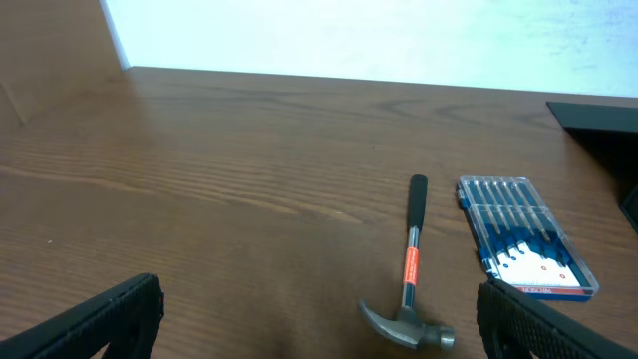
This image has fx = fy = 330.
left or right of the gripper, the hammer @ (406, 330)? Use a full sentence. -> The hammer @ (406, 330) is positioned to the gripper's right.
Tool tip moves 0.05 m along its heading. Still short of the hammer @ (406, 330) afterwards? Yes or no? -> yes
